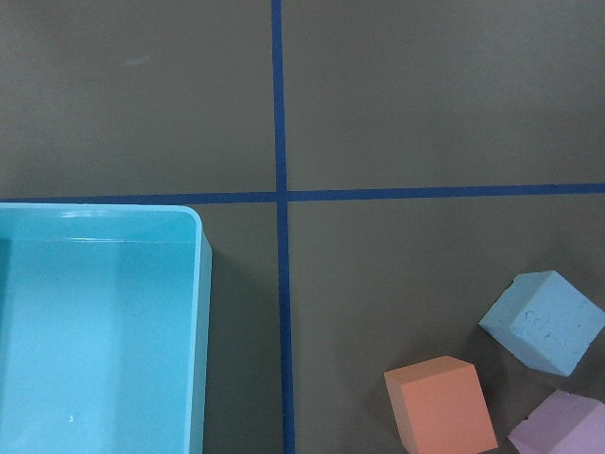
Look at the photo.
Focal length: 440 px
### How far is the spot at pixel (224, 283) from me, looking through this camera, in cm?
39.8 cm

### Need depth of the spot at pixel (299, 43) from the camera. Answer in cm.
44.3 cm

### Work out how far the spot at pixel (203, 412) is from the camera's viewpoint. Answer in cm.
36.6 cm

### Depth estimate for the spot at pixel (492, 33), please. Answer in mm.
455 mm

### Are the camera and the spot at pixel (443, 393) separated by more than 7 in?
yes

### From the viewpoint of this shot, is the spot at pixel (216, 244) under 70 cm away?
yes

